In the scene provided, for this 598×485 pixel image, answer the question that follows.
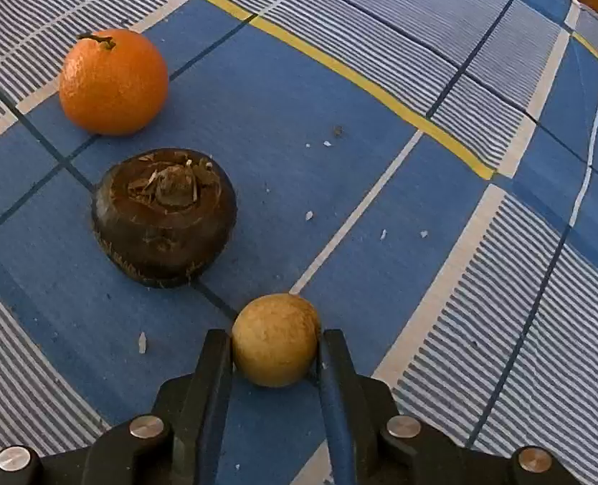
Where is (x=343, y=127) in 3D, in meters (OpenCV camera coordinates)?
(0.018, -0.045, 0.170)

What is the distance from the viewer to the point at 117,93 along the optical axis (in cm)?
13.5

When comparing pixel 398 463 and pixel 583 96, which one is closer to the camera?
pixel 398 463

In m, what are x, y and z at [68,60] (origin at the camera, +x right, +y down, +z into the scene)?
(-0.083, -0.065, 0.133)

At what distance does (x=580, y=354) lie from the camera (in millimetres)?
144

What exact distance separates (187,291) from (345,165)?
2.92 inches

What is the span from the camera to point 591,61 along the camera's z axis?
220 millimetres

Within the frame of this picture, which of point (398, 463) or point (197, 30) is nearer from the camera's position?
point (398, 463)

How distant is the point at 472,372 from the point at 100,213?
13.0 cm

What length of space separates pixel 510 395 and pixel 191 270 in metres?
0.115

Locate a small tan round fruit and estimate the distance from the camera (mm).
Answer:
(276, 338), 114 mm

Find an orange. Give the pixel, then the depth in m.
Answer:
(115,82), 0.133 m

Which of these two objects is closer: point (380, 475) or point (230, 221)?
point (380, 475)

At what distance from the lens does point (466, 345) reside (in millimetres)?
140

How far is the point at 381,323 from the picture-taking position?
0.461 ft

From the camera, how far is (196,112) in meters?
0.164

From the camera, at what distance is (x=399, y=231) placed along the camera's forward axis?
0.508 ft

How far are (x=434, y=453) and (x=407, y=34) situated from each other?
0.637 ft

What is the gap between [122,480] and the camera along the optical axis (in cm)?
6.3

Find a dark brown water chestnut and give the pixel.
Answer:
[165,216]
